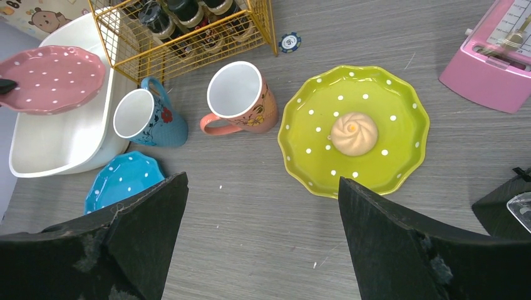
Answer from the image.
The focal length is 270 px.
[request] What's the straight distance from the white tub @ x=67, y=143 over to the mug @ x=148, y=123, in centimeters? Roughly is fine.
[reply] ~37 centimeters
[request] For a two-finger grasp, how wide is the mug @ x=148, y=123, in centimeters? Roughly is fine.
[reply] Best guess: 9 centimeters.
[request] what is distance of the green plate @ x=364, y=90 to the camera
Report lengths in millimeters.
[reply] Close to 386 millimeters.
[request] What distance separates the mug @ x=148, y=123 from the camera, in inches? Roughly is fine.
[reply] The camera is 16 inches from the mug @ x=148, y=123.
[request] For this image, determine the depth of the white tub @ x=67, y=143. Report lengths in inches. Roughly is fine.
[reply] Its depth is about 24 inches.
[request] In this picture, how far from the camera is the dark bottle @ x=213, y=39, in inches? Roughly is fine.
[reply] It's roughly 17 inches from the lens.
